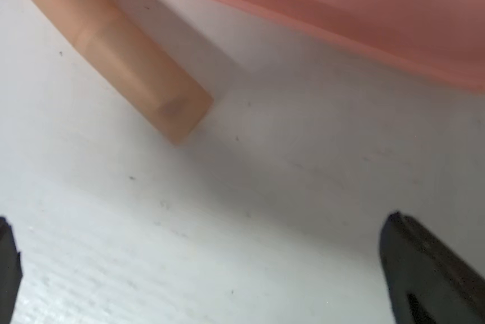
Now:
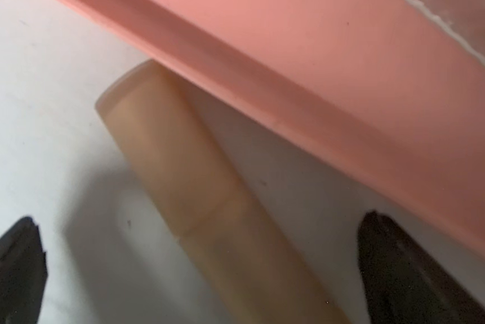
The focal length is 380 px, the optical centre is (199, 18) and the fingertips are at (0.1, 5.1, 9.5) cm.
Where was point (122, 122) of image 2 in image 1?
out of view
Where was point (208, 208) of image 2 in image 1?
[88, 21]
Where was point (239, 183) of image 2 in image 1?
[114, 7]
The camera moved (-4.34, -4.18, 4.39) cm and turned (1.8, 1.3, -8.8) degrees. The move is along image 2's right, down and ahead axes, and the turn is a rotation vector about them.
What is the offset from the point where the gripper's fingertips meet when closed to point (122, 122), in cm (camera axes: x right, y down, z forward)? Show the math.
In image 1: out of view, so can't triangulate
Depth ≈ 9.6 cm
Right of the camera ≈ -1.9 cm
Down from the camera ≈ 2.4 cm
Offset = (right, down, depth) - fingertips = (-1.9, 2.4, 9.6) - (0.1, 5.1, 9.5) = (-2.0, -2.7, 0.1) cm
Between the fingers? no
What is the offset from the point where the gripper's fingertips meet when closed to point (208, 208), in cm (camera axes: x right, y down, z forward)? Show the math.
In image 1: (88, 21)
Lens distortion: small
With the camera's turn undone = (88, 21) rotated by (-1.8, -1.3, 8.8) degrees = (79, 15)
Parallax in y = 15 - 208 = -193 px
Pixels from centre = 15 - 18 = -3 px
Depth = (focal length · move down - pixels from centre · move ahead) / parallax = (380 · (-4.18) - (-3) · 4.39) / (-193) = (-1588.4 - (-13.17)) / (-193) = -1575.23 / (-193) = 8.2 cm
Right of the camera ≈ 0.2 cm
Down from the camera ≈ 3.8 cm
Offset = (right, down, depth) - fingertips = (0.2, 3.8, 8.2) - (0.1, 5.1, 9.5) = (0.1, -1.3, -1.3) cm
Between the fingers? maybe
